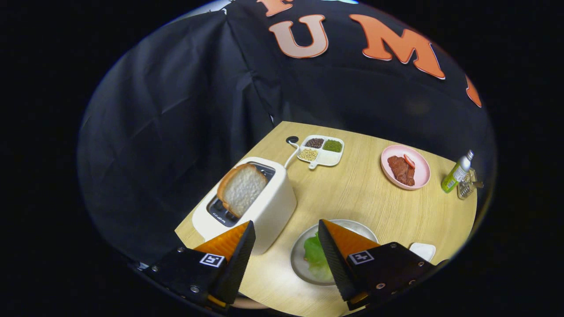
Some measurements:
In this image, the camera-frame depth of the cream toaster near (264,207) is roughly 23 cm.
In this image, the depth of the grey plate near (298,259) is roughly 26 cm.
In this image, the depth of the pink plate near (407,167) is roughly 34 cm.
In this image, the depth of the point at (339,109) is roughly 66 cm.
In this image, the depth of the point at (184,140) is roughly 67 cm.
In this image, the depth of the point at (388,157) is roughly 43 cm.
